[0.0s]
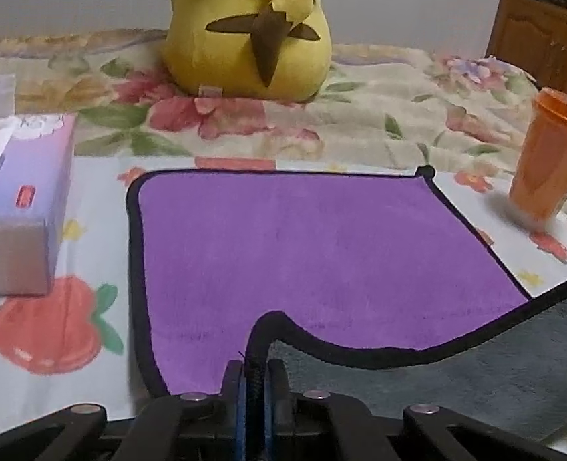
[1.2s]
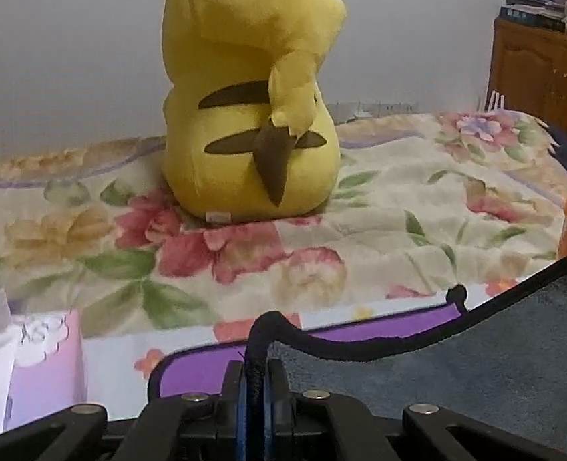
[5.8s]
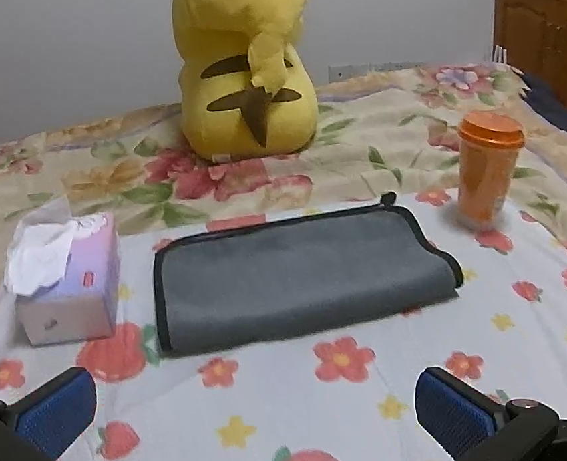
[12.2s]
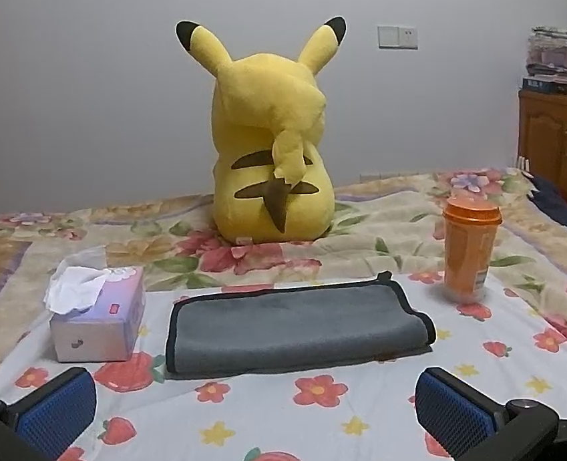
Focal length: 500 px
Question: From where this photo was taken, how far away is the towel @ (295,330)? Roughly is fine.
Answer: Close to 563mm.

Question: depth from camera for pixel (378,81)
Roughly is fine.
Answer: Depth: 1892mm.

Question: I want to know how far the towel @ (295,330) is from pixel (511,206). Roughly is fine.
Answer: Best guess: 781mm.

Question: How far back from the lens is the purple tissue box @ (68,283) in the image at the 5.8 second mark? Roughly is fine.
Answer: 424mm from the camera.

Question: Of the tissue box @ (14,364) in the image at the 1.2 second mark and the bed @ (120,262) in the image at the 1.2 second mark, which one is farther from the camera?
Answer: The bed, it's more distant.

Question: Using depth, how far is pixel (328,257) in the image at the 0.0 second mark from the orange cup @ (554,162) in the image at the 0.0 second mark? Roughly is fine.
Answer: That's roughly 253mm.

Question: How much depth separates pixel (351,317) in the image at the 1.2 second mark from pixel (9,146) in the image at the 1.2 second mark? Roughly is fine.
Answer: Pixel (9,146) in the image at the 1.2 second mark is farther by 968mm.

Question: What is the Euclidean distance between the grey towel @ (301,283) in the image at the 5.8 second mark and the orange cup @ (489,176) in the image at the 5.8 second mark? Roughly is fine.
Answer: It comes to 255mm.

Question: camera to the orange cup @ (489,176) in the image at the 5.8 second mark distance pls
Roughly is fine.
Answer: The camera is 540mm from the orange cup @ (489,176) in the image at the 5.8 second mark.

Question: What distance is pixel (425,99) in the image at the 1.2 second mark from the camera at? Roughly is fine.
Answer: Estimated at 1814mm.

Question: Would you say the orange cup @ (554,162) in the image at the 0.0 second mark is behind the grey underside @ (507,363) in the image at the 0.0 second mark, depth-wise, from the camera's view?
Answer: Yes

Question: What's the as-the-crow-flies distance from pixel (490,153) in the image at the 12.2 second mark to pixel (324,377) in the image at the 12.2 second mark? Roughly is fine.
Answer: Estimated: 1855mm.

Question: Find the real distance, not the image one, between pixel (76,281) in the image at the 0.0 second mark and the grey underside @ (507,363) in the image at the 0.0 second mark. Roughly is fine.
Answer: I get 251mm.

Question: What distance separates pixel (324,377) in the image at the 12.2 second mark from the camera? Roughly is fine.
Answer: The depth is 494mm.

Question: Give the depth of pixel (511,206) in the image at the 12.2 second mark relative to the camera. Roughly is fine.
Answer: It's 1106mm away.

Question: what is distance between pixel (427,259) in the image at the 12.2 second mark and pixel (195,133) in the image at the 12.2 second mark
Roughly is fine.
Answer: Roughly 1244mm.

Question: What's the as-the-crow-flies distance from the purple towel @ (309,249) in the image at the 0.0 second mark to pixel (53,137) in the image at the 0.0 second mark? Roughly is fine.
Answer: 198mm

